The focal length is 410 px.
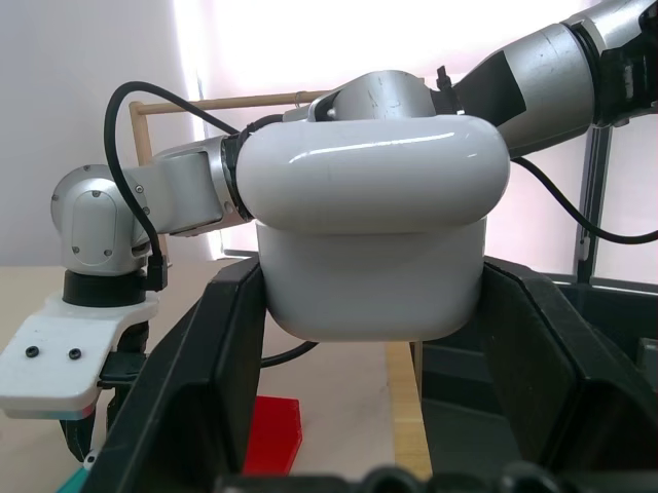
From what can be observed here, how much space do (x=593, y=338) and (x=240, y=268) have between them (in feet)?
0.229

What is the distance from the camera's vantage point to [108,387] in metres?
0.209

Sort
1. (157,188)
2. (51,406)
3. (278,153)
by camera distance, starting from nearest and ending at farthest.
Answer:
(278,153), (51,406), (157,188)

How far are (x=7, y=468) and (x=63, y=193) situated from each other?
0.644ft

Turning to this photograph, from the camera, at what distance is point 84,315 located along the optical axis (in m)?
0.235

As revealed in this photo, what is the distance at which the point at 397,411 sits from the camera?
0.314 metres

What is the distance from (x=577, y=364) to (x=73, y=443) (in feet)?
0.927

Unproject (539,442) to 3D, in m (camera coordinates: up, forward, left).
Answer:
(-0.033, 0.067, -0.035)

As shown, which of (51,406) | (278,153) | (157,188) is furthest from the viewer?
(157,188)

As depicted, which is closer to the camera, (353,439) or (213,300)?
(213,300)

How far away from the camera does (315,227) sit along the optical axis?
0.078m

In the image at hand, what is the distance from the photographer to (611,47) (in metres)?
0.217

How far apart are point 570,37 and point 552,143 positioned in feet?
0.197

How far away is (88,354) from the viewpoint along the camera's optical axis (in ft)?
0.690

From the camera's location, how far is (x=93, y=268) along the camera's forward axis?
0.239 meters

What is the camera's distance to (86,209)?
0.767 ft

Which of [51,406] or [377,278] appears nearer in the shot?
[377,278]

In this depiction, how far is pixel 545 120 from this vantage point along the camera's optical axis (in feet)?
0.771

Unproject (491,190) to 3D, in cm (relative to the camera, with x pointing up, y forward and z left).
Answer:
(1.0, 7.3, -2.9)

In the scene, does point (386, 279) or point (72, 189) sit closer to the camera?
point (386, 279)

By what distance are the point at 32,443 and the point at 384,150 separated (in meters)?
0.359

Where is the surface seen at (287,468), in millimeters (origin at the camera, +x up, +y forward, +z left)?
(-145, 260, 28)

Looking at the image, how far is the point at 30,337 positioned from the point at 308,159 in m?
0.220
